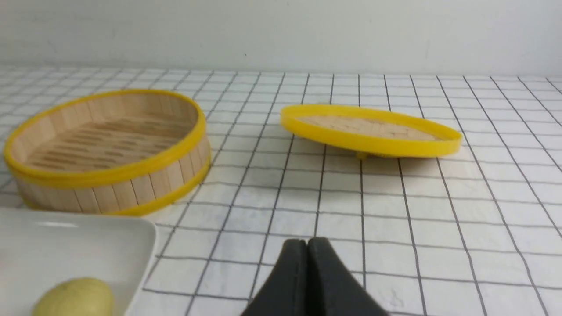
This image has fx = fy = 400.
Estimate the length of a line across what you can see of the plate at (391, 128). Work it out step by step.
Real size ~ 19.9 cm
Edges: (281, 123), (460, 144)
Size in the image = sqrt((460 - 281)**2 + (144 - 123)**2) = 180 px
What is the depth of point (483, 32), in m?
0.698
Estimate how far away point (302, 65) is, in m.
0.768
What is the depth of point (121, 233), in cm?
38.8
